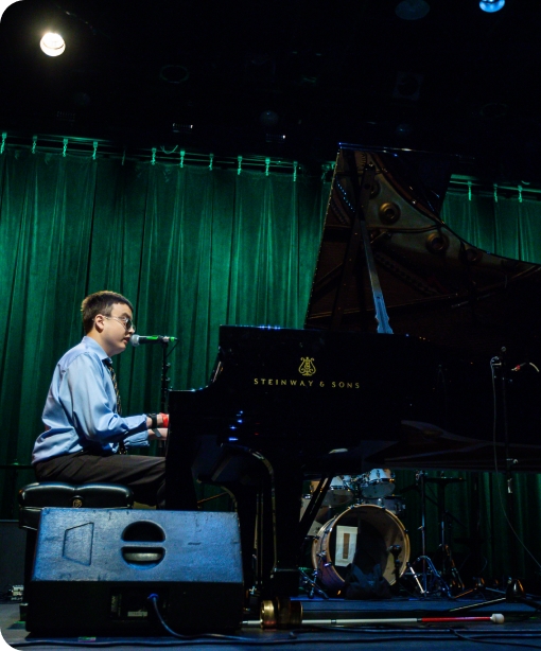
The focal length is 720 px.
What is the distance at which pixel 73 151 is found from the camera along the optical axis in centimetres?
729

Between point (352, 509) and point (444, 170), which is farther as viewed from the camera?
point (352, 509)

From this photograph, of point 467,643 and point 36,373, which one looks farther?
point 36,373

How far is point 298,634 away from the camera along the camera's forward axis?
96.3 inches

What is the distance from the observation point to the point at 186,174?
743 cm

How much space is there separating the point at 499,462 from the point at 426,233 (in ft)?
4.31

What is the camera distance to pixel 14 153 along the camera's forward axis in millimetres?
7215

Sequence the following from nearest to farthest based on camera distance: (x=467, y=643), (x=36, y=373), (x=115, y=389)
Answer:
(x=467, y=643)
(x=115, y=389)
(x=36, y=373)

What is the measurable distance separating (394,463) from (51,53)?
4.45 metres

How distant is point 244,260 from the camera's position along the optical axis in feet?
24.0

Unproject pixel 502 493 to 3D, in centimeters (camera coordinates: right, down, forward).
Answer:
(230, 167, 714)

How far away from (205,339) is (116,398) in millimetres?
3270

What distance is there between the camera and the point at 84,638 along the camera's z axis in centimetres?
221

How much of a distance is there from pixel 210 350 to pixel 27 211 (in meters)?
2.28

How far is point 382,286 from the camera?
4066 mm

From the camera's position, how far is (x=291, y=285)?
728cm

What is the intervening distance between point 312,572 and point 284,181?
393cm

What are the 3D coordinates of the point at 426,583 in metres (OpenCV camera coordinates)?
(1.21, 2.00, 5.56)

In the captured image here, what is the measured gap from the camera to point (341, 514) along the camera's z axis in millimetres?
5312

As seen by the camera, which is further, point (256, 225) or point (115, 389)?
point (256, 225)

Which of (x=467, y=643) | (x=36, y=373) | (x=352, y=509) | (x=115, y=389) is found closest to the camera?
(x=467, y=643)

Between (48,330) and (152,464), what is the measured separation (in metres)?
3.80

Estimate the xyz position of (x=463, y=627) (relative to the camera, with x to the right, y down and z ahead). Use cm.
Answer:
(74, 115, 274)
